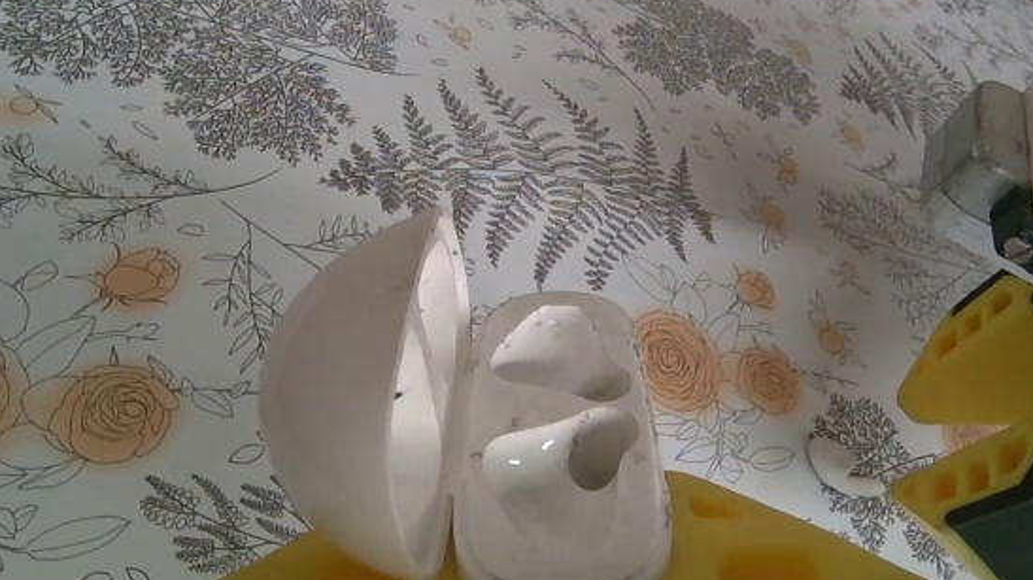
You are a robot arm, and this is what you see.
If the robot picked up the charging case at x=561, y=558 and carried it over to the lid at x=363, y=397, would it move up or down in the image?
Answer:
Up.
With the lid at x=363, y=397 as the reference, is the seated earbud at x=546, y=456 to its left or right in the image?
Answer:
Right.
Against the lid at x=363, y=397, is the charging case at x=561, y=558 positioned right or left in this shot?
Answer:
Right.
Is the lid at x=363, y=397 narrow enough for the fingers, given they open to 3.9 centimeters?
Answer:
Yes.
